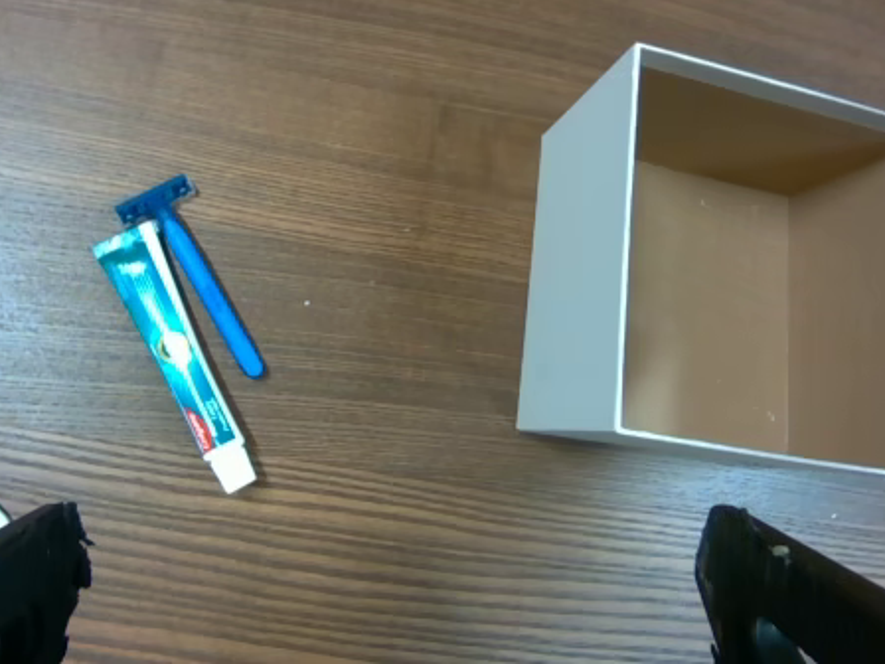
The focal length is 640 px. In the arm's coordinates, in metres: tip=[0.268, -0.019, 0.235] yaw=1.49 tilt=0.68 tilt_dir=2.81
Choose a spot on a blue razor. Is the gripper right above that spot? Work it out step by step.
Blue razor: at (149, 206)
Going straight down, the gripper lands at: (293, 465)
Gap right in the image ≈ -0.081 m
Gap up in the image ≈ 0.132 m
Image right, in the arm's axes = (cos(yaw), sin(yaw)) = (cos(1.49), sin(1.49)) = (0.081, 0.997)
Image up, in the arm's axes = (-sin(yaw), cos(yaw)) = (-0.997, 0.081)
Move = gap right × image right + gap up × image up = -0.081 × (0.081, 0.997) + 0.132 × (-0.997, 0.081) = (-0.138, -0.070) m
Goal = tip + move = (0.268, -0.019) + (-0.138, -0.070) = (0.130, -0.089) m
Distance to move = √((-0.138)² + (-0.070)²) = 0.155 m
Lined up (within 0.02 m)? 0.155 ≥ 0.02, so no
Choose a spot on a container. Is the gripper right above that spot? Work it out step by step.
Container: at (741, 317)
Going straight down, the gripper lands at: (293, 465)
Gap right in the image ≈ 0.279 m
Gap up in the image ≈ 0.094 m
Image right, in the arm's axes = (cos(yaw), sin(yaw)) = (cos(1.49), sin(1.49)) = (0.081, 0.997)
Image up, in the arm's axes = (-sin(yaw), cos(yaw)) = (-0.997, 0.081)
Move = gap right × image right + gap up × image up = 0.279 × (0.081, 0.997) + 0.094 × (-0.997, 0.081) = (-0.071, 0.286) m
Goal = tip + move = (0.268, -0.019) + (-0.071, 0.286) = (0.197, 0.267) m
Distance to move = √((-0.071)² + 0.286²) = 0.295 m
Lined up (within 0.02 m)? 0.295 ≥ 0.02, so no
